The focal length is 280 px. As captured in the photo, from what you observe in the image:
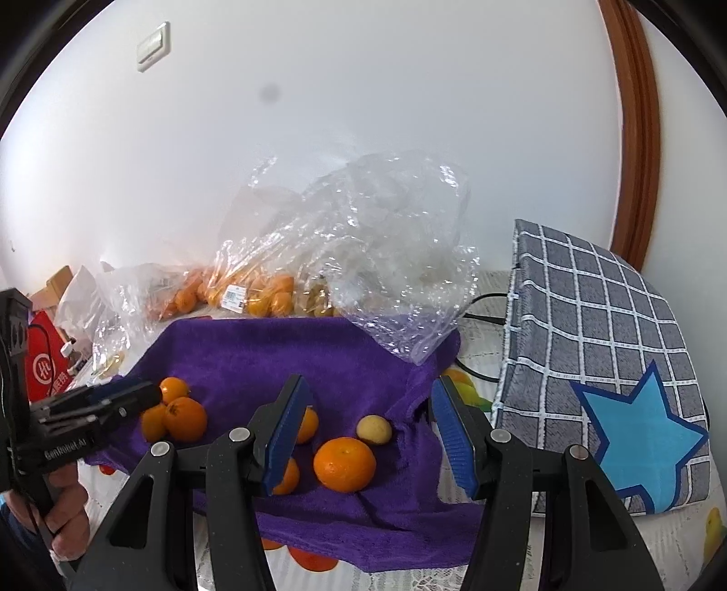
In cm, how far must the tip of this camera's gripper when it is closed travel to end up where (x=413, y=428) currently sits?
8.3

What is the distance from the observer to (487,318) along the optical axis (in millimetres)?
303

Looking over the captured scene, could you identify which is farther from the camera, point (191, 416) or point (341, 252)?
point (341, 252)

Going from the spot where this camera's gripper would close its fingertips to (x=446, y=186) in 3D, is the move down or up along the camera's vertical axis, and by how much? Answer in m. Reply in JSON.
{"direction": "up", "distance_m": 0.131}

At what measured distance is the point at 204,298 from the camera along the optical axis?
0.426 m

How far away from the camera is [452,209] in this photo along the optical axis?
0.682ft

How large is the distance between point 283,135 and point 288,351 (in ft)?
1.007

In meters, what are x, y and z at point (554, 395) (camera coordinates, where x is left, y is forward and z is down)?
(-0.153, 0.187, 0.071)

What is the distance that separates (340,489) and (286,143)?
42.4 centimetres

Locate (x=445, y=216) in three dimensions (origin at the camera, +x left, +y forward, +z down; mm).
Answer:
(-63, 215, -75)

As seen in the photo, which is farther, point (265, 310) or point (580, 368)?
point (265, 310)

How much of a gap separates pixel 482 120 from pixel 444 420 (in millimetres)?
389

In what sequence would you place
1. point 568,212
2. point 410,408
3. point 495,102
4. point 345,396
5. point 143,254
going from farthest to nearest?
point 143,254 > point 568,212 > point 495,102 > point 345,396 > point 410,408

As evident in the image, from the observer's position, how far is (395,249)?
0.288 meters

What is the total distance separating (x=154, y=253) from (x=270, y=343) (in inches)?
17.31

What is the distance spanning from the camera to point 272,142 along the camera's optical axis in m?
0.350

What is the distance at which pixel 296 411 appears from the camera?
9.4cm

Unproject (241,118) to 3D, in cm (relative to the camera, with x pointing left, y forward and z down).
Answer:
(19.6, 32.6, -29.3)

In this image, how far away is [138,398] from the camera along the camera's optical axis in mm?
141

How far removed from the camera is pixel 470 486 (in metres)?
0.063

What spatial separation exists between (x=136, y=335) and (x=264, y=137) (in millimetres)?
374

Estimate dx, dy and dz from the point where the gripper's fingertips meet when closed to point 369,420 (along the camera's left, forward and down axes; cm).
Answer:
(0.0, 6.4, 4.5)

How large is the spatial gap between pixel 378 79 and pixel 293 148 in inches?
6.32

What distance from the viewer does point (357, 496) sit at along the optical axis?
0.158 meters

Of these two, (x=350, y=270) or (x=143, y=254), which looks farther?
(x=143, y=254)

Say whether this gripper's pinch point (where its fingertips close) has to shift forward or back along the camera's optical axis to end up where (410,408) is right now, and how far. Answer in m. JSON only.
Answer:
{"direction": "forward", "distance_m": 0.059}

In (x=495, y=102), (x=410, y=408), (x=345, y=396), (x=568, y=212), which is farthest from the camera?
(x=568, y=212)
